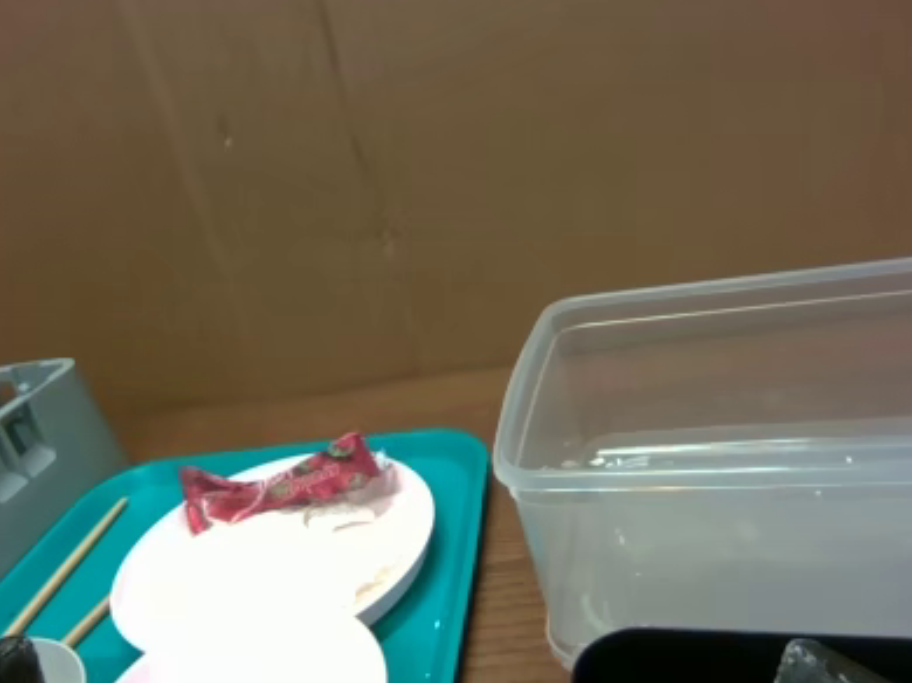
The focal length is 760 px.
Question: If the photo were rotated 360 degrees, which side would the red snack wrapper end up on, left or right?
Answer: Left

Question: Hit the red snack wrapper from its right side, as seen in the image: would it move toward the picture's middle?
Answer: No

